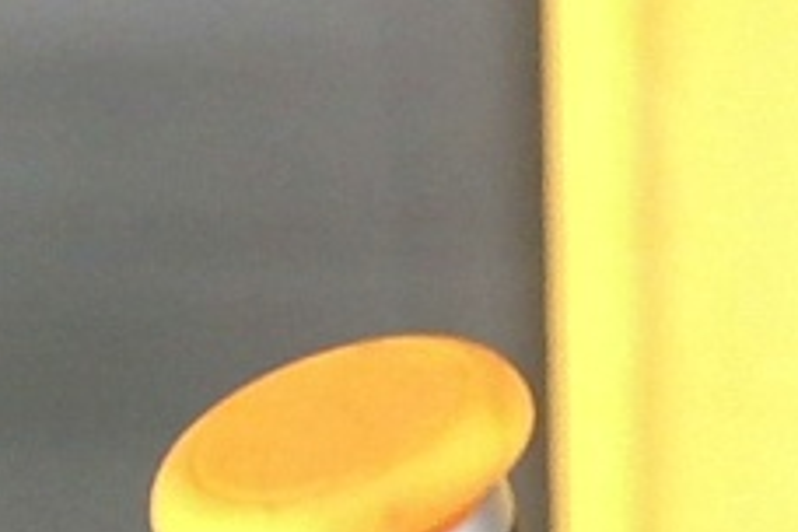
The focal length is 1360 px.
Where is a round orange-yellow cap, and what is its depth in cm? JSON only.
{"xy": [348, 460], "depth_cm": 13.5}
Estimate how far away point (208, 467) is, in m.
0.141
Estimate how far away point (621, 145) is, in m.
0.411
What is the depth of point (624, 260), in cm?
42.8
